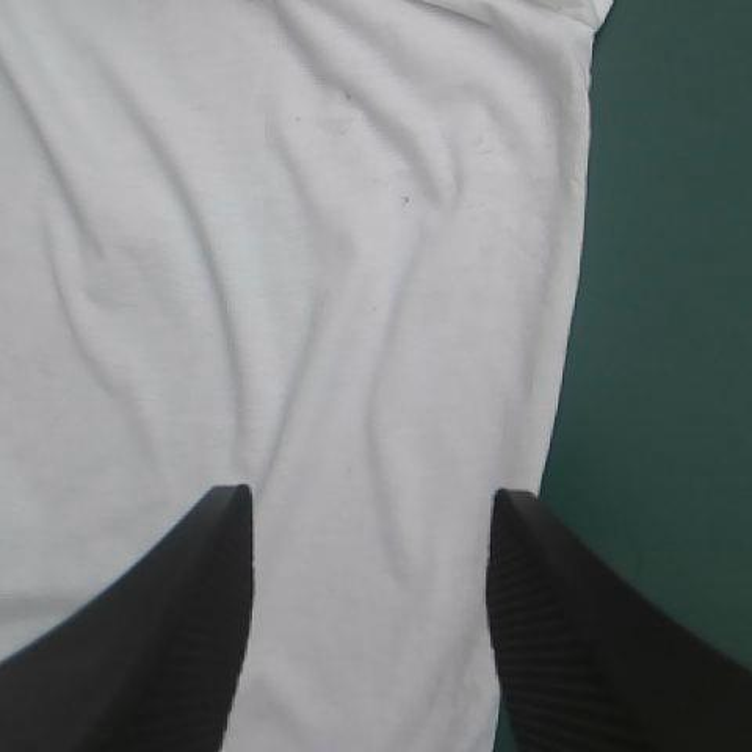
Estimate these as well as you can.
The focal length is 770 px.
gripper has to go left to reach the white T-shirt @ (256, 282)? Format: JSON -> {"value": true}
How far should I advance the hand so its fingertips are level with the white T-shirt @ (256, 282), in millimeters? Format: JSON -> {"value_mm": 239}
